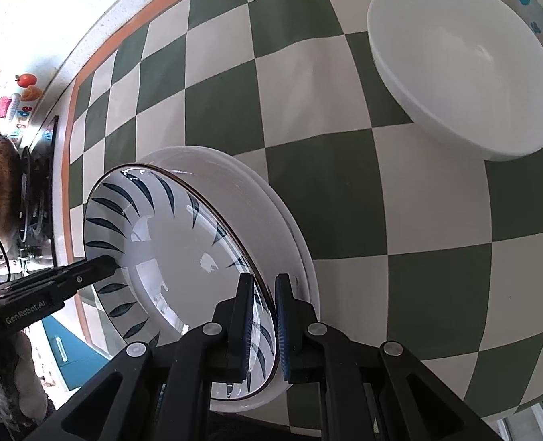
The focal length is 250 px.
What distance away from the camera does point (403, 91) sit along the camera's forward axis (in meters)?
0.085

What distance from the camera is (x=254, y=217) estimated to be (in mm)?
117

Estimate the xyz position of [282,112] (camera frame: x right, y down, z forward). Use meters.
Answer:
(0.009, -0.076, 0.165)

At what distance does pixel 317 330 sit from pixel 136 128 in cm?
26.5

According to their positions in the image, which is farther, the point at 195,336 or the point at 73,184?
the point at 73,184

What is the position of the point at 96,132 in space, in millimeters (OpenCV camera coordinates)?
(-249, -126, 274)

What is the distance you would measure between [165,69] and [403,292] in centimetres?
29.6

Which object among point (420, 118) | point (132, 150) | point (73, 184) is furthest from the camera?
point (73, 184)

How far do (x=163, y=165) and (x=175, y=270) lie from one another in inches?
2.79

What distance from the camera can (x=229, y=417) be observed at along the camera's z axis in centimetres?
19.8

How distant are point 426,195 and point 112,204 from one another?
21.4 centimetres

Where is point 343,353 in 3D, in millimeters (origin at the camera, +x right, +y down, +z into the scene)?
(22, 40, 64)

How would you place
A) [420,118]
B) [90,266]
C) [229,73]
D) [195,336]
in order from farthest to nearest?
1. [229,73]
2. [90,266]
3. [420,118]
4. [195,336]

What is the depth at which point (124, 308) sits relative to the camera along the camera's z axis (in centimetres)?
18.2

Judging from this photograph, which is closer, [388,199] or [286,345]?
[286,345]

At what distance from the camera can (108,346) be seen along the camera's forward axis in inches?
11.43

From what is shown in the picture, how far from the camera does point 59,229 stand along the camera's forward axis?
1.145ft

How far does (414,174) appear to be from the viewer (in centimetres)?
13.3

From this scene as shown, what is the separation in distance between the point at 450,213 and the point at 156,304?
0.218 meters

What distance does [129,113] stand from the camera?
23.8cm

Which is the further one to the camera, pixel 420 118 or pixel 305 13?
pixel 305 13

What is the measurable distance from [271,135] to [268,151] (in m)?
0.012

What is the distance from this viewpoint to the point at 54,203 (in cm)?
36.2
